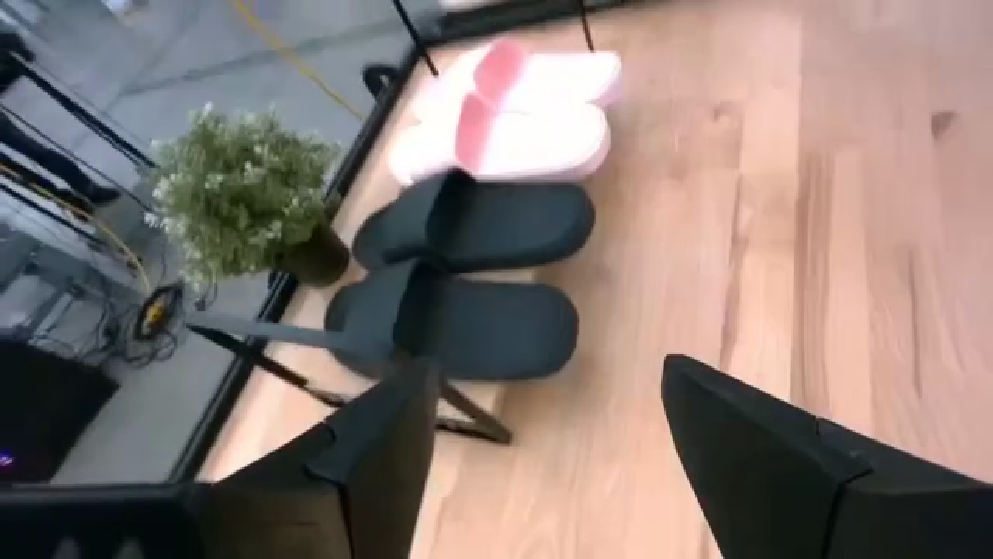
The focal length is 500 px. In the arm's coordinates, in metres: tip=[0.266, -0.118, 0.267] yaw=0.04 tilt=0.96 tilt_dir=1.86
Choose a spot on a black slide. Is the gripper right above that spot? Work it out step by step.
Black slide: pixel (487, 225)
Where the gripper would land: (661, 528)
Offset right in the image ≈ -0.104 m
Offset up in the image ≈ 0.241 m
Image right, in the arm's axes = (cos(yaw), sin(yaw)) = (cos(0.04), sin(0.04)) = (0.999, 0.040)
Image up, in the arm's axes = (-sin(yaw), cos(yaw)) = (-0.040, 0.999)
Move = offset right * image right + offset up * image up = -0.104 * (0.999, 0.040) + 0.241 * (-0.040, 0.999) = (-0.114, 0.237) m
Target = tip + move = (0.266, -0.118) + (-0.114, 0.237) = (0.152, 0.119) m
Distance to move = sqrt((-0.114)^2 + 0.237^2) = 0.263 m
Lined up (within 0.02 m)? 0.263 >= 0.02, so no
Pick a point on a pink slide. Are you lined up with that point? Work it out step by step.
Pink slide: pixel (546, 146)
Where the gripper would land: (661, 528)
Offset right in the image ≈ -0.045 m
Offset up in the image ≈ 0.315 m
Image right, in the arm's axes = (cos(yaw), sin(yaw)) = (cos(0.04), sin(0.04)) = (0.999, 0.040)
Image up, in the arm's axes = (-sin(yaw), cos(yaw)) = (-0.040, 0.999)
Move = offset right * image right + offset up * image up = -0.045 * (0.999, 0.040) + 0.315 * (-0.040, 0.999) = (-0.058, 0.313) m
Target = tip + move = (0.266, -0.118) + (-0.058, 0.313) = (0.208, 0.195) m
Distance to move = sqrt((-0.058)^2 + 0.313^2) = 0.318 m
Lined up (within 0.02 m)? 0.318 >= 0.02, so no
